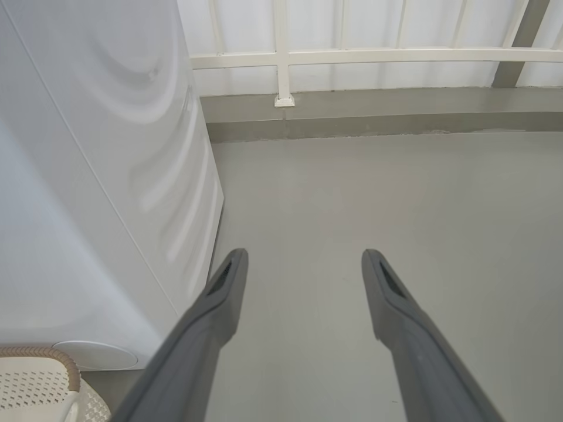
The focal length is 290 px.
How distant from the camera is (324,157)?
88.3cm

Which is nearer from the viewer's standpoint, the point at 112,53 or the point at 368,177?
the point at 112,53

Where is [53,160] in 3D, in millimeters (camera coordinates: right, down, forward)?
(-168, -37, 215)

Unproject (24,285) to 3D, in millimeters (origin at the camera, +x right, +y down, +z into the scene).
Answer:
(-248, 72, 281)

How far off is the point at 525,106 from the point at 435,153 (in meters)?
0.416

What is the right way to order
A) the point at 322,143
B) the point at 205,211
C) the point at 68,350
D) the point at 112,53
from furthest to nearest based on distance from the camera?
the point at 322,143 → the point at 205,211 → the point at 68,350 → the point at 112,53

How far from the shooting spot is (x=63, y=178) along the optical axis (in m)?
0.224

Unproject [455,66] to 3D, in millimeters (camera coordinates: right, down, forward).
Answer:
(664, -554, 1065)

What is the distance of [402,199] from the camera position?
716mm

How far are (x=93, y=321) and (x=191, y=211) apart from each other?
0.737 feet

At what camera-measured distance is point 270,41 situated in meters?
0.936

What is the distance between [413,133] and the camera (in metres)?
0.956

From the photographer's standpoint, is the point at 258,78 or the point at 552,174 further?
the point at 258,78

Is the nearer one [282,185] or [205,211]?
[205,211]

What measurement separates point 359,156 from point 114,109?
2.332 ft

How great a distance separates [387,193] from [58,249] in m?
0.676

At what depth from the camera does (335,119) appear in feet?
3.091

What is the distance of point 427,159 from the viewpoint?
84.0 centimetres

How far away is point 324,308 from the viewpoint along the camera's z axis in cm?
51.1

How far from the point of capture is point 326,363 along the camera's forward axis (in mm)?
441

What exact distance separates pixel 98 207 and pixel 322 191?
0.568 metres

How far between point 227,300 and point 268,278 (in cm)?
50.5

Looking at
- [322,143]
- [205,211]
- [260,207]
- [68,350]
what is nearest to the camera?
[68,350]
